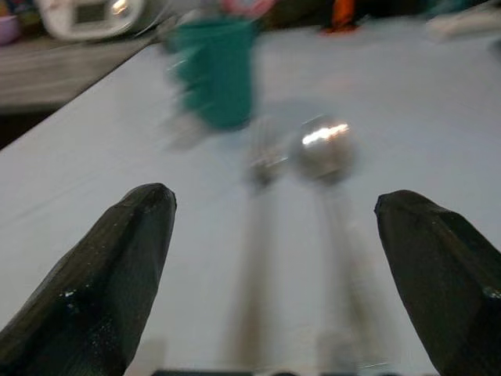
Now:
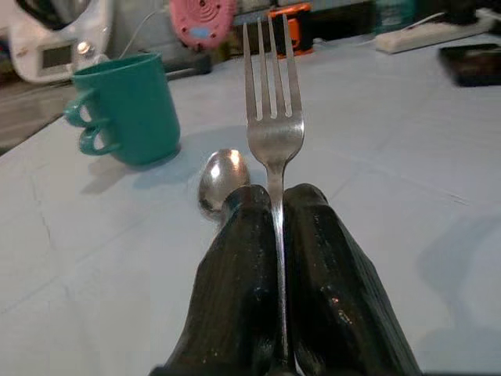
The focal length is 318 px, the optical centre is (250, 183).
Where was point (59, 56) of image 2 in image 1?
[94, 12]
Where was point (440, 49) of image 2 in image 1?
[494, 42]
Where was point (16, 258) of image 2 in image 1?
hidden
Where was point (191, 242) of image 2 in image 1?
[303, 198]
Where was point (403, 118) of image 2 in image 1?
[472, 105]
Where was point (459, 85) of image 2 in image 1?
out of view
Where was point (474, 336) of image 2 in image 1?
out of view
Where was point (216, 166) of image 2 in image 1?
[316, 133]
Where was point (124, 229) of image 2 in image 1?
[231, 184]
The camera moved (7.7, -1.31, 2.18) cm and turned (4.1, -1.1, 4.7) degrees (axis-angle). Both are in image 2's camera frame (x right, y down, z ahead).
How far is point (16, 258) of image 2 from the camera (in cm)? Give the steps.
Match in image 1: hidden, so can't triangulate
Depth by eye ≈ 21.2 cm
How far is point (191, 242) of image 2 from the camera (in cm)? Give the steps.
Match in image 1: (303, 198)
Lens distortion: small
Without the rotation = (303, 198) rotated by (-4.1, 1.1, -4.7) degrees = (312, 216)
Shift in x = 312 - 191 = 121 px
Pixels from centre = 312 - 250 = 62 px
Depth = (focal length × move right - pixels from centre × move ahead) / shift = (318 × 7.7 - 62 × 2.18) / 121 = (2448.6 - 135.16) / 121 = 2313.44 / 121 = 19.1 cm
